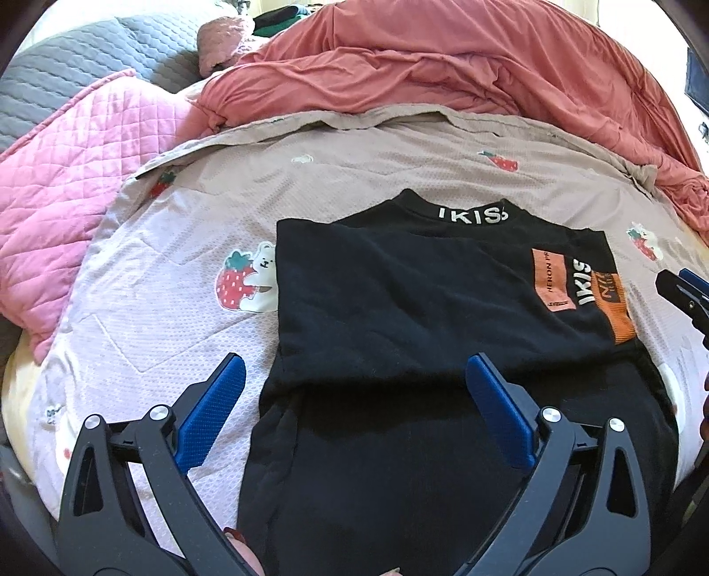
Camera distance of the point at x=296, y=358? approximately 6.7 inches
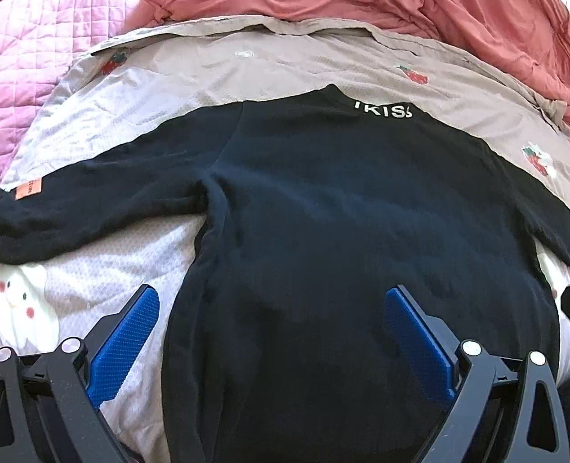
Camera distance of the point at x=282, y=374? approximately 6.8 inches
